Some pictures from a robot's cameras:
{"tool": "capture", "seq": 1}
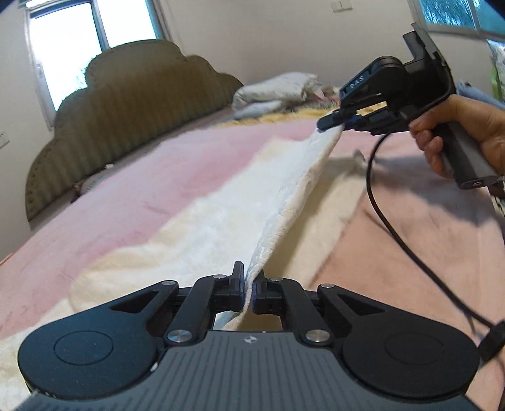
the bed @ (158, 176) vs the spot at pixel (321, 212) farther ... The bed @ (158, 176).
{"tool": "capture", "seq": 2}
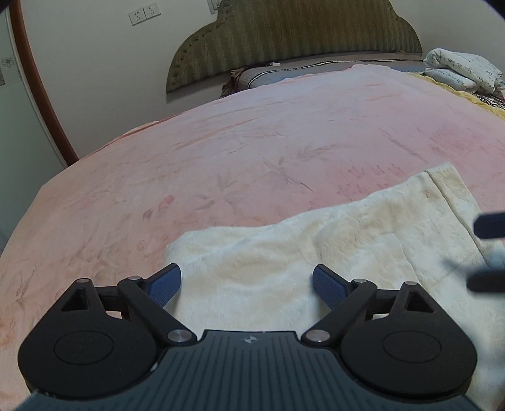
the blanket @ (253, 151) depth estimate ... 13.5 inches.
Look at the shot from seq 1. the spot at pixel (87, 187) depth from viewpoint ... 40.2 inches.
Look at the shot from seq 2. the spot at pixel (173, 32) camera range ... 40.1 inches.
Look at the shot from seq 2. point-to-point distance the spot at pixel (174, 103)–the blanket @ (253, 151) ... 47.3 inches.
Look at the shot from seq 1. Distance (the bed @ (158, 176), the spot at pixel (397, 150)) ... 18.4 inches.
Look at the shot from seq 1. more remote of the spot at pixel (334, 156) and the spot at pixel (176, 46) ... The spot at pixel (176, 46).
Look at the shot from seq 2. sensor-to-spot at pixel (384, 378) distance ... 1.5 inches.
